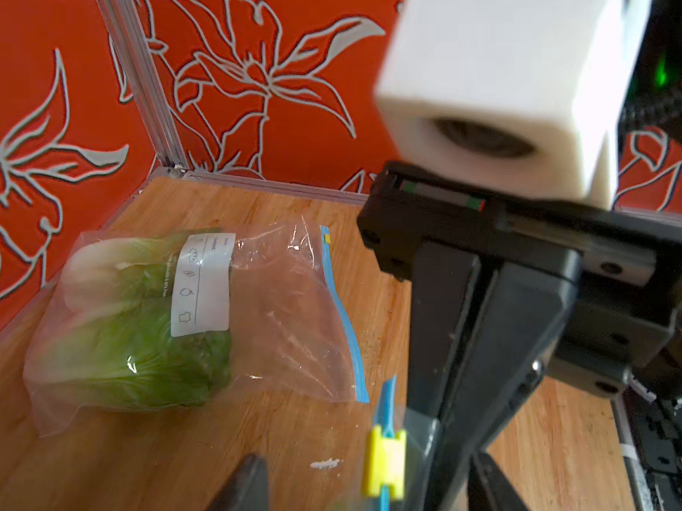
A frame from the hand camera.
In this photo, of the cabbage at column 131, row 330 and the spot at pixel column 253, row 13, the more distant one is the spot at pixel column 253, row 13.
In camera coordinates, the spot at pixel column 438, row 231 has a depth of 0.132 meters.
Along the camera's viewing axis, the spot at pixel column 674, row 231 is 0.113 meters out.
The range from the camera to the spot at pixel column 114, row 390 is 0.384 meters.
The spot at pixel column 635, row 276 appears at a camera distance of 0.114 meters.
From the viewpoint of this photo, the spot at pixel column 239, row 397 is 0.441 meters away.
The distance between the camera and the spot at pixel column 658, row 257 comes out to 0.113 meters.
